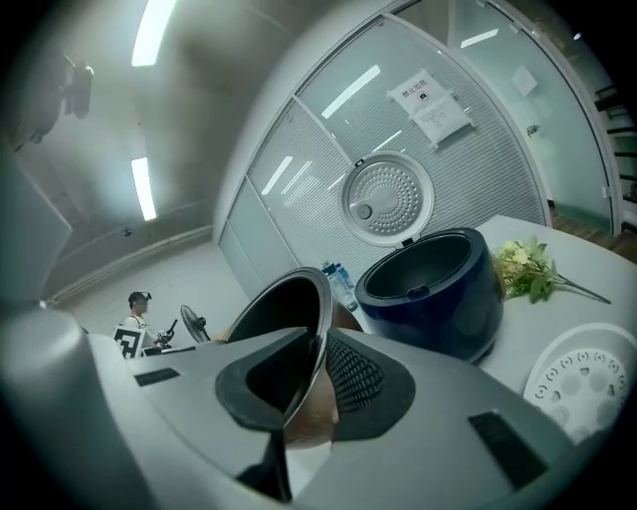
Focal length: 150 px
**Question:** What's the depth to the spot at <198, 176>?
a) 3.7m
b) 2.3m
c) 9.3m
d) 5.9m
**Answer:** b

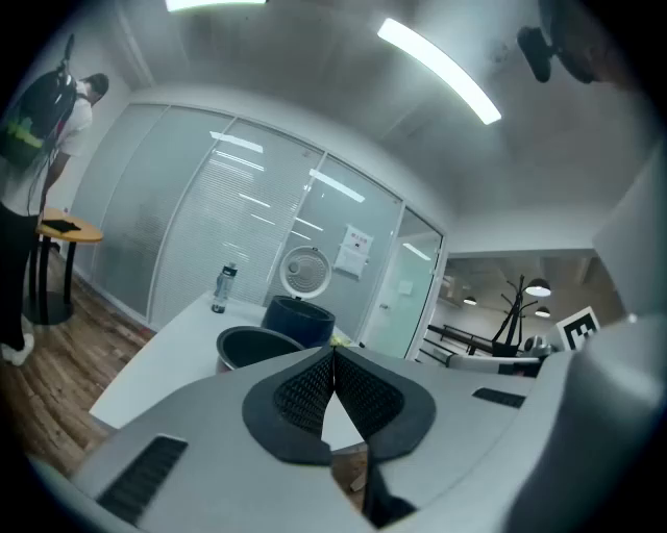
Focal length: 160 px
**Question:** What's the depth to the spot at <474, 304>?
a) 2.6m
b) 3.8m
**Answer:** b

